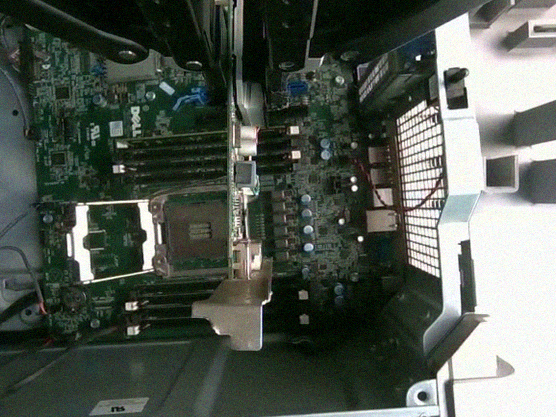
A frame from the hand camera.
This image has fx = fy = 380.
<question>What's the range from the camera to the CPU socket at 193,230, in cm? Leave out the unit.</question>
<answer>32.5</answer>
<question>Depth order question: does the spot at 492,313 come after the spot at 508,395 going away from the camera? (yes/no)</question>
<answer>yes</answer>
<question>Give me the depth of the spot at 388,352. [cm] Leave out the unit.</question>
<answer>25.3</answer>
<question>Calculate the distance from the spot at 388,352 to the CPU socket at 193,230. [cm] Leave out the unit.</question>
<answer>18.0</answer>
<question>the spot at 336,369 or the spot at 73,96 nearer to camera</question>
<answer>spot at 336,369</answer>
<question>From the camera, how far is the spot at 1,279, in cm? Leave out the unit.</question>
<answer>34.0</answer>
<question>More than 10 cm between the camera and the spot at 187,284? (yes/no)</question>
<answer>yes</answer>
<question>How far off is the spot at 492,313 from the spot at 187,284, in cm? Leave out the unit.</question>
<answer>27.5</answer>
